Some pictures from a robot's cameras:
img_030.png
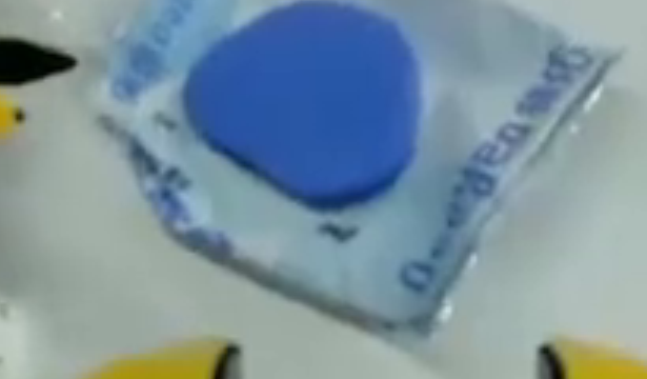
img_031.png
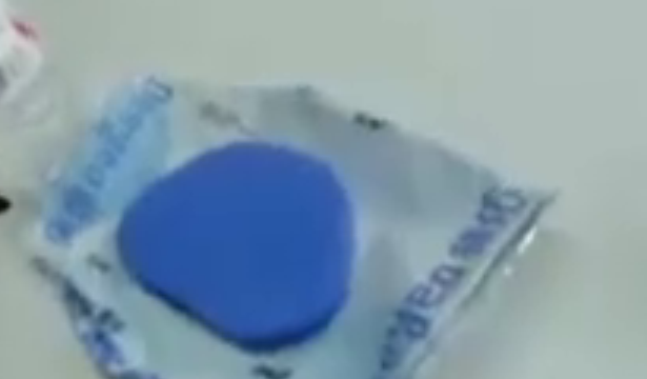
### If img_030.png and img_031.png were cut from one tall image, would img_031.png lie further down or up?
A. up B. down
A

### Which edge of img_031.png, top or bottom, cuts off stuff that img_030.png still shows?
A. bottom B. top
A

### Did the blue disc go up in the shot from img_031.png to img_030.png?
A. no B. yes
B

